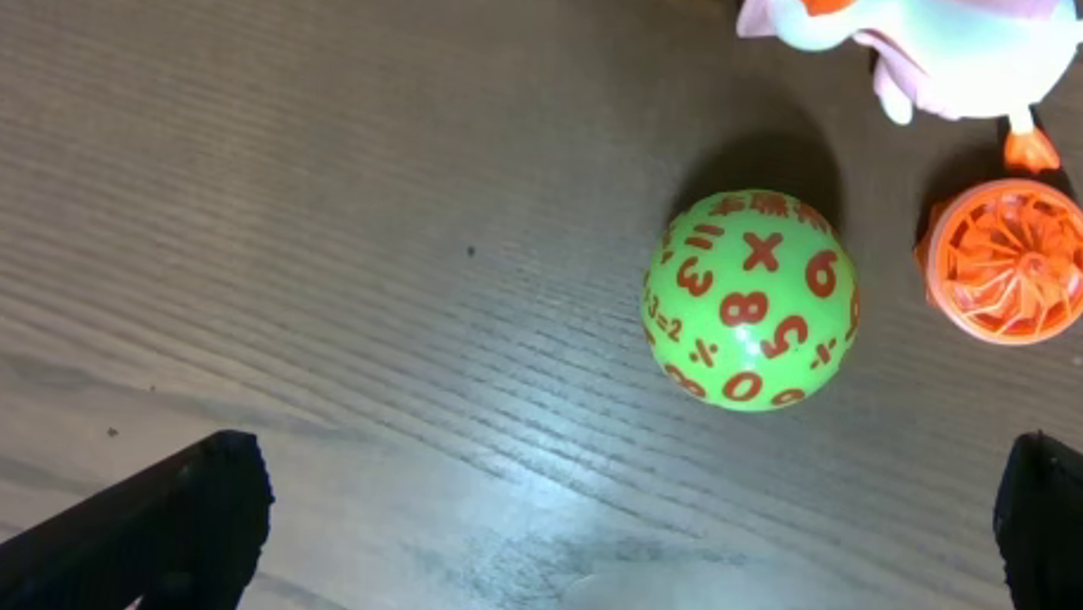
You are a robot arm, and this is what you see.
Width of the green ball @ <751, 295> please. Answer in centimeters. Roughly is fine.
6cm
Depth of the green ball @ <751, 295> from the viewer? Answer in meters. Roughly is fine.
0.21m
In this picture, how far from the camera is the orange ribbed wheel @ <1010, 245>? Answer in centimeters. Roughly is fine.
24cm
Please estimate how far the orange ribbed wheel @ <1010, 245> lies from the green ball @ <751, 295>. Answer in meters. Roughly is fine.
0.09m
